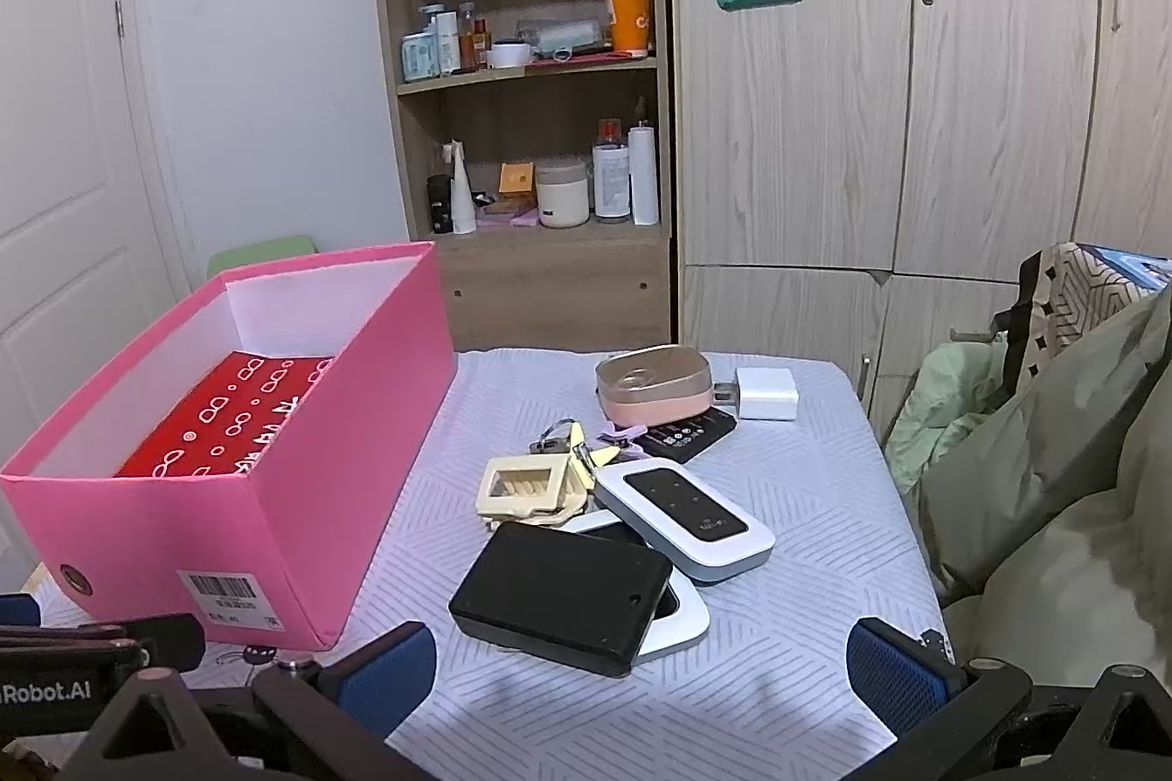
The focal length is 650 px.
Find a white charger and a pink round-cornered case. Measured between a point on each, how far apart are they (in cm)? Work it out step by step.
White charger: pixel (766, 393), depth ≈ 42.3 cm
Pink round-cornered case: pixel (652, 384), depth ≈ 40.2 cm
Gap across the image ≈ 7.6 cm
Depth gap = 42.3 − 40.2 = 2.1 cm
Distance = √(gap across the image² + depth gap²) = √(7.6² + 2.1²) = 7.9 cm
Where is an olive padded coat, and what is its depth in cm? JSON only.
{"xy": [1150, 487], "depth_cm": 27.0}
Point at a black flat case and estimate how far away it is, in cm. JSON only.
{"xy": [558, 597], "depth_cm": 27.2}
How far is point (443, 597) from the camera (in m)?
0.308
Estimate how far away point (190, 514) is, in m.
0.217
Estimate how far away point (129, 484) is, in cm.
20.6
